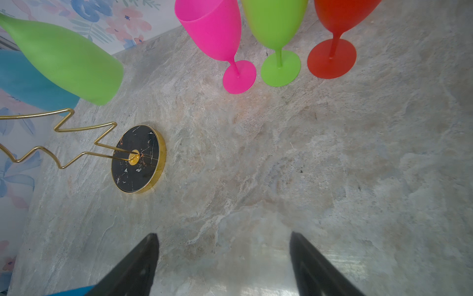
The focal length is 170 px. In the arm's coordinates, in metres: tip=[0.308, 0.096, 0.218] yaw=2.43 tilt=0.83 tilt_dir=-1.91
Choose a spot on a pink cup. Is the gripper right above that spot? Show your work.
Pink cup: at (209, 19)
Where the gripper would land: (267, 214)
Offset right in the image ≈ -0.030 m
Offset up in the image ≈ 0.220 m
Image right, in the arm's axes = (cos(yaw), sin(yaw)) = (cos(2.43), sin(2.43)) = (-0.757, 0.653)
Image up, in the arm's axes = (-sin(yaw), cos(yaw)) = (-0.653, -0.757)
Move = offset right * image right + offset up * image up = -0.030 * (-0.757, 0.653) + 0.220 * (-0.653, -0.757) = (-0.121, -0.186) m
New position = tip + move = (0.308, 0.096) + (-0.121, -0.186) = (0.187, -0.090) m
Distance to move = sqrt((-0.121)^2 + (-0.186)^2) = 0.222 m
Lined up (within 0.02 m)? 0.222 >= 0.02, so no
